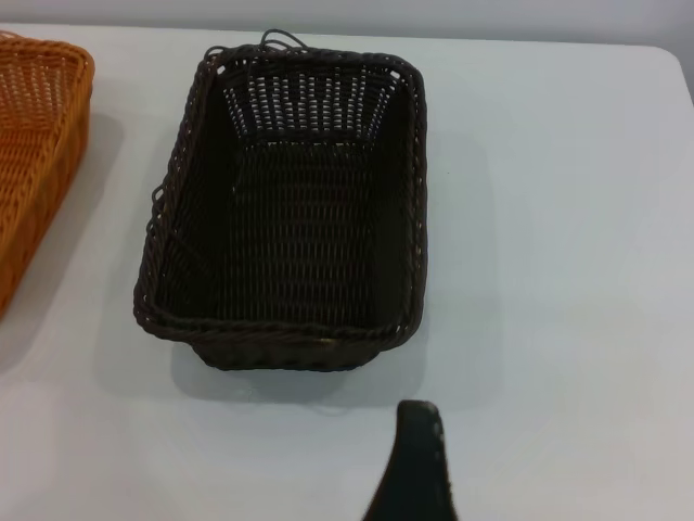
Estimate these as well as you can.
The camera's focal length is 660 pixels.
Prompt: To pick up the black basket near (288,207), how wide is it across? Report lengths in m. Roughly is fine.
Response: About 0.21 m across.

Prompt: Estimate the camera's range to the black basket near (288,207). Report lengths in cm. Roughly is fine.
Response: Maybe 61 cm.

